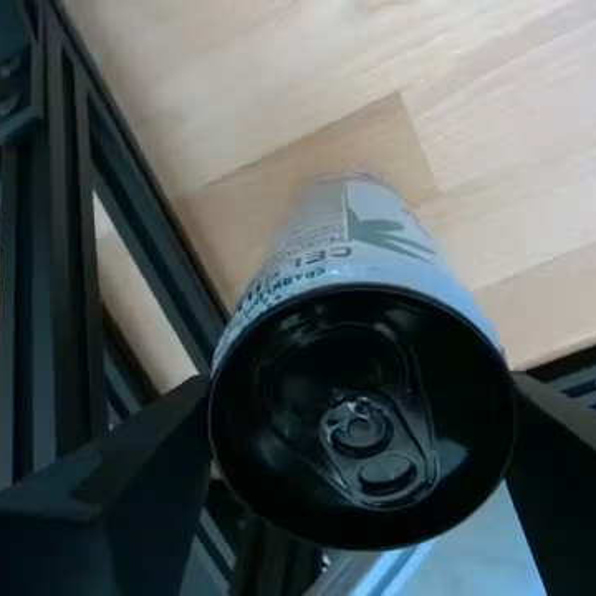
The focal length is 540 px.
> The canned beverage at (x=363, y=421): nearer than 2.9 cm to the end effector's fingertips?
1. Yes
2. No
1
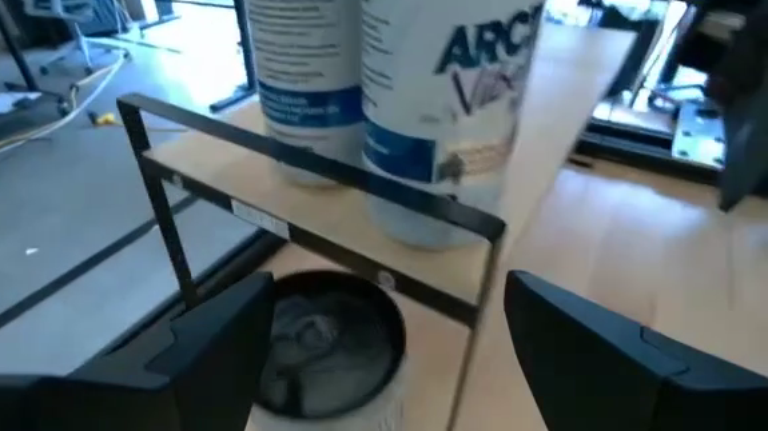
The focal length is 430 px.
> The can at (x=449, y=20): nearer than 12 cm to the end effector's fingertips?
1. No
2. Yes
2
